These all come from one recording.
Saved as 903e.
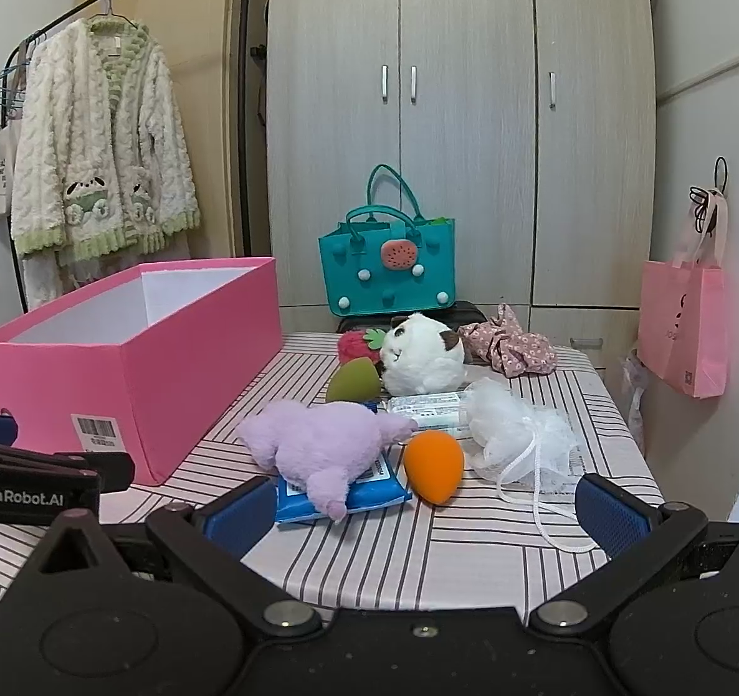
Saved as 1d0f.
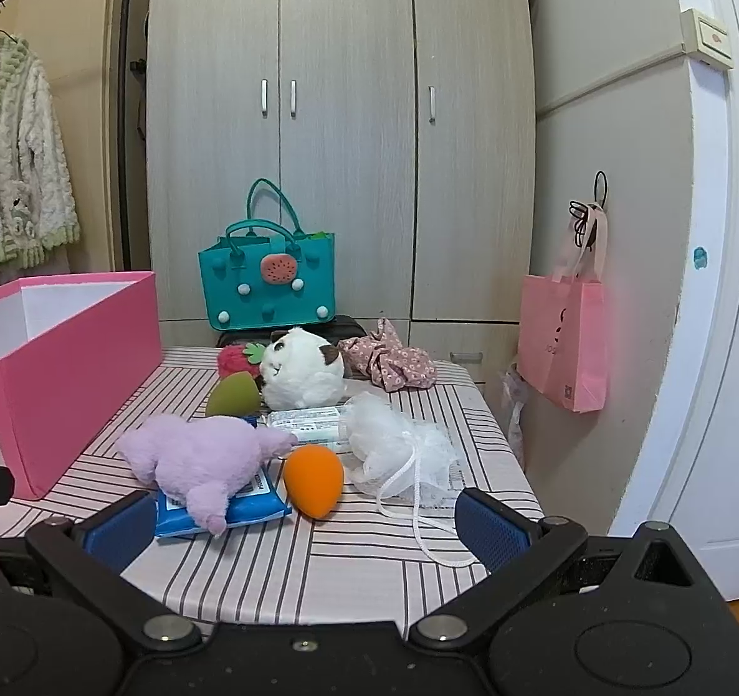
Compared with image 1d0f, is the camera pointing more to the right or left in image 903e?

Left.

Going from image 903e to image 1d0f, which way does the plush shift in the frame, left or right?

Left.

